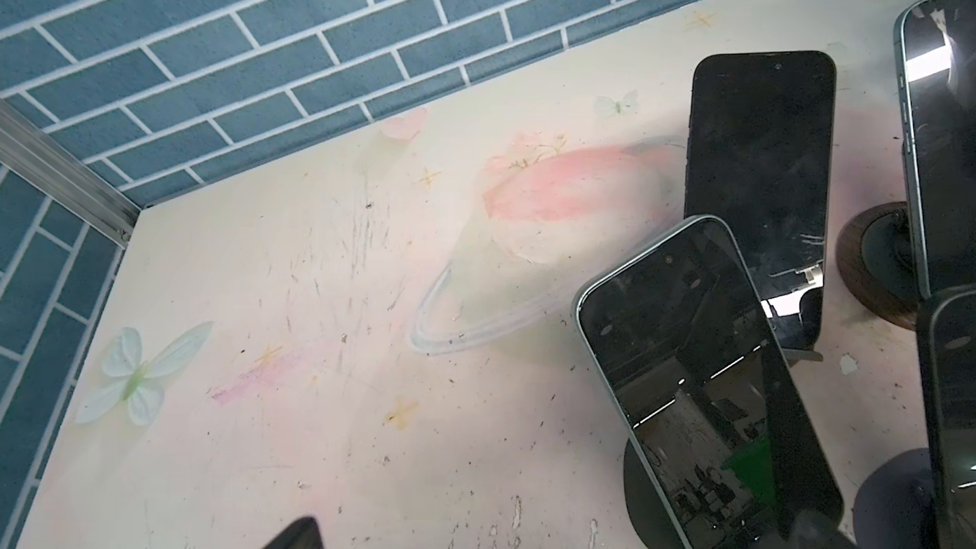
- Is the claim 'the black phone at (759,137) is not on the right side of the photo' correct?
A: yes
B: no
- B
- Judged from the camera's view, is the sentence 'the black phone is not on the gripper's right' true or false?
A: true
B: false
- B
